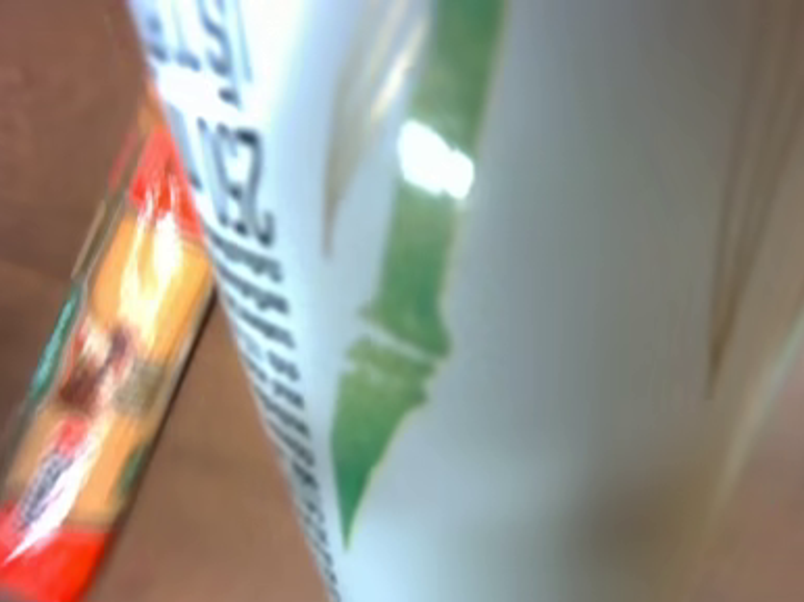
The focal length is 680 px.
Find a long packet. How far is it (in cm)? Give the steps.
Location: (90, 417)
Edge pixels: (45, 349), (170, 401)
Size in pixels = sqrt((170 - 45)**2 + (401 - 349)**2) = 135 px
True size ~ 7.6 cm
Distance = focal length * true size / size in pixels = 680 * 7.6 / 135 = 38.3 cm
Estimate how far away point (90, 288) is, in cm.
37.5
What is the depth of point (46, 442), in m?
0.380
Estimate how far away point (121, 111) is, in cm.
41.0
